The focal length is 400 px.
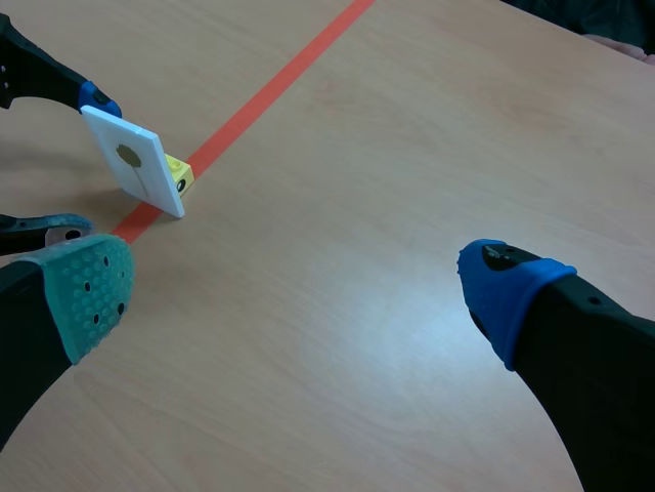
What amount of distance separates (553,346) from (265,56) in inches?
16.68

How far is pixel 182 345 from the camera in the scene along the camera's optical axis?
0.277 metres

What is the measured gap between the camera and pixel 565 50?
0.485 meters

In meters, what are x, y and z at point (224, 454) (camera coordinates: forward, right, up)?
(0.249, -0.069, -0.132)

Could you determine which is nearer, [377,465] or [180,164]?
[377,465]

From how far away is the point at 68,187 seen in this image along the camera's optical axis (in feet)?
1.065

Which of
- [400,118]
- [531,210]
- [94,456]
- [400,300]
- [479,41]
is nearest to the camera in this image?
[94,456]

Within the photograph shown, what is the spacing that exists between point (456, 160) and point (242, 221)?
0.693ft

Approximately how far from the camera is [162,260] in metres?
0.305

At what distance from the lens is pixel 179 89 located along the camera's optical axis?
0.388 meters

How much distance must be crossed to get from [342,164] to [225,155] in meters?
0.105

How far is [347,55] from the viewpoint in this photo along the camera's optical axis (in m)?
0.438

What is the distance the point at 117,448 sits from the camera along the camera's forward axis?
0.801 ft

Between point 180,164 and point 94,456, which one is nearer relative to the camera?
point 94,456

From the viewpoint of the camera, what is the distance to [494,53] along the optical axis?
1.534 feet

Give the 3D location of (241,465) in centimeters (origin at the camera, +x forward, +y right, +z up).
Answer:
(24.7, -5.8, -13.8)

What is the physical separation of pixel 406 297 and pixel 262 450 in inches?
5.84

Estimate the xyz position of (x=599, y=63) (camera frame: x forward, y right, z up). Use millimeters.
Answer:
(480, 323, 220)

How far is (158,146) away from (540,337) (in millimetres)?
242

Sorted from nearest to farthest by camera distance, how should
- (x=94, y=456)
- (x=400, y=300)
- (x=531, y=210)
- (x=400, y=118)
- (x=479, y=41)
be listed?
(x=94, y=456) → (x=400, y=300) → (x=531, y=210) → (x=400, y=118) → (x=479, y=41)

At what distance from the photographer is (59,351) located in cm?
8.4

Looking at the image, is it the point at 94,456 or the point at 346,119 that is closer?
the point at 94,456

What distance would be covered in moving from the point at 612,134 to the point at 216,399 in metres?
0.466
